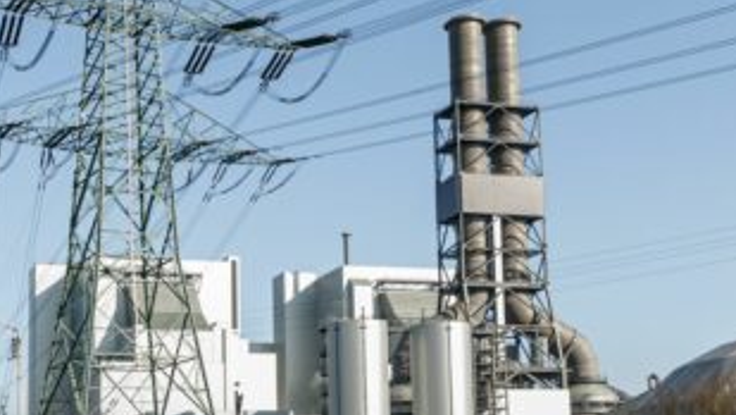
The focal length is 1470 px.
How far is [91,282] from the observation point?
5152 centimetres

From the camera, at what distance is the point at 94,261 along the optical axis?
52.2m

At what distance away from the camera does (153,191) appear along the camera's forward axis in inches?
2098

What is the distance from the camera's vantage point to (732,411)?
6647 cm

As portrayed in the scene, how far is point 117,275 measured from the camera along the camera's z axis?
55454 millimetres

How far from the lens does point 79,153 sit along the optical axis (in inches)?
2157

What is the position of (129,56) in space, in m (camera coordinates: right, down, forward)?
(-8.69, -5.52, 52.96)

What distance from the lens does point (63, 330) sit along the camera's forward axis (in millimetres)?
54198

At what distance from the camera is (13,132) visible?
199ft

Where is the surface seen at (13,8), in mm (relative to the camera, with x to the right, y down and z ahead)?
(-13120, -7357, 53400)

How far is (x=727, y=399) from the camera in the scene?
67.2 m
